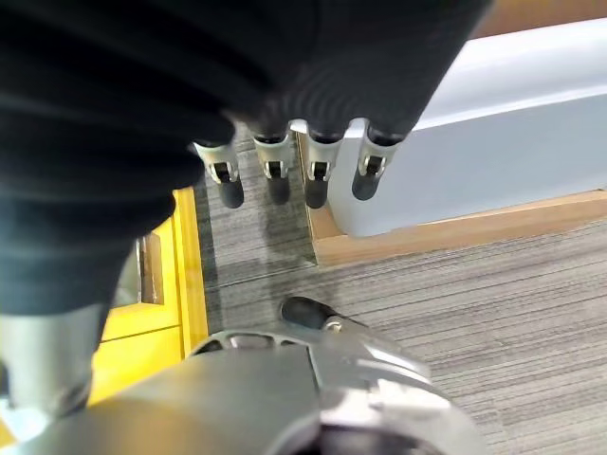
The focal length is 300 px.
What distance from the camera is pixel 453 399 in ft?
1.91

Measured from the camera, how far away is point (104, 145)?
0.07 meters

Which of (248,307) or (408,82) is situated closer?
(408,82)

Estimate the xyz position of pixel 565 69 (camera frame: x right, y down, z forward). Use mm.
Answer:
(177, -112, 186)

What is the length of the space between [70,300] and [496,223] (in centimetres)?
60.1

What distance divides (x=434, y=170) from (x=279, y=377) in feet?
0.94

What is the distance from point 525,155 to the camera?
323mm

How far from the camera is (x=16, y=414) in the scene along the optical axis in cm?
10.0

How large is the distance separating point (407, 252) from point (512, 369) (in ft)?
0.99

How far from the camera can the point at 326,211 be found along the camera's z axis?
0.51 meters

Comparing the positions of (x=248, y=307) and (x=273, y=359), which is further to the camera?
(x=248, y=307)

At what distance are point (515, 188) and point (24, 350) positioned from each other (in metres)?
0.51

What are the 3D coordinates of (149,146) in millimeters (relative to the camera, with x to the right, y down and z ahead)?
(-37, -25, 77)

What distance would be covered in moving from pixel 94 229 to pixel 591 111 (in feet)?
1.26

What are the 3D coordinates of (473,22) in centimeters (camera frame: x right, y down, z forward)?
(4.8, -5.8, 7.7)

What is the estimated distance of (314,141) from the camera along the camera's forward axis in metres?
0.15

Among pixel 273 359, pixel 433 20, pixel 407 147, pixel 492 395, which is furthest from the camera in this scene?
pixel 492 395

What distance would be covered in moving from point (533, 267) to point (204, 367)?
29.21 inches

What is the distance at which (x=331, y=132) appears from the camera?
0.13 metres

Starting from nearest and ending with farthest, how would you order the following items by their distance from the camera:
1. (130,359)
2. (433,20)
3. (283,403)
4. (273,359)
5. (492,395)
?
(433,20) → (283,403) → (273,359) → (130,359) → (492,395)

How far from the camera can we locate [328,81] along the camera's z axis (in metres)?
0.09

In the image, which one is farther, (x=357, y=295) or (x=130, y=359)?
(x=357, y=295)

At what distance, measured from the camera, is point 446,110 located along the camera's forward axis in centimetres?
20.8
